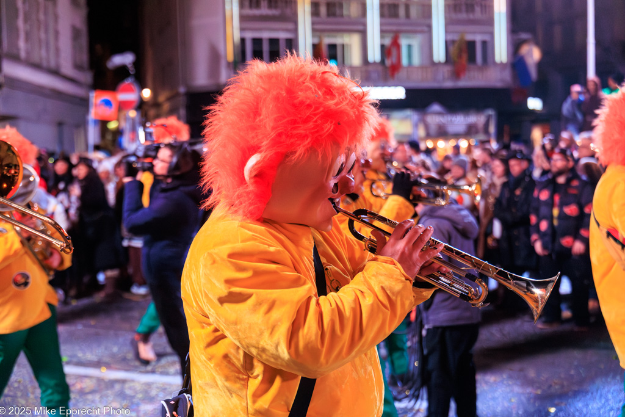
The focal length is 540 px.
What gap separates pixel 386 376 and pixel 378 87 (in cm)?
1595

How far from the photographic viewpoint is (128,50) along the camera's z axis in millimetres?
15078

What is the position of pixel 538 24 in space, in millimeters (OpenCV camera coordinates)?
(7556, -6176, 18062)

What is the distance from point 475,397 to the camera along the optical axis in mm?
3336

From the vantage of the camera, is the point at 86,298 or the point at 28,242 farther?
the point at 86,298

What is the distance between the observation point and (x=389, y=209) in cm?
352

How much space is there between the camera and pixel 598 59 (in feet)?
34.7

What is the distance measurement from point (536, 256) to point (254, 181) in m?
5.73

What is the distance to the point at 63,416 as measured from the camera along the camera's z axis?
3.15 meters

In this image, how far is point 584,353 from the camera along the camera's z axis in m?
5.07

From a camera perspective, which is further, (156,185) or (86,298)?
(86,298)

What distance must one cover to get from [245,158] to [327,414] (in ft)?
2.61

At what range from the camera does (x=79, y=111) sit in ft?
39.3

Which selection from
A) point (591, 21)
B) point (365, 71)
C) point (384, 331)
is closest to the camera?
point (384, 331)

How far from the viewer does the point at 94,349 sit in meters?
5.39

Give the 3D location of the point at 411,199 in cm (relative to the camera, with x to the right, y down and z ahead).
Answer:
(66, -6, 363)

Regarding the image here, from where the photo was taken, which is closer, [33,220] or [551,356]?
[33,220]

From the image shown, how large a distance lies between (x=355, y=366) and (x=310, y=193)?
0.57 meters

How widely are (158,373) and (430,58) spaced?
17.8 metres

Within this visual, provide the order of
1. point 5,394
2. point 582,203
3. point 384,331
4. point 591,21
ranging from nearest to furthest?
point 384,331 < point 5,394 < point 582,203 < point 591,21

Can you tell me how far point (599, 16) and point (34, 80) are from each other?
401 inches

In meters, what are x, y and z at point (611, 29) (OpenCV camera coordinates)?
(4.92, -2.95, 8.87)

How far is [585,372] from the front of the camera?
4.59 metres
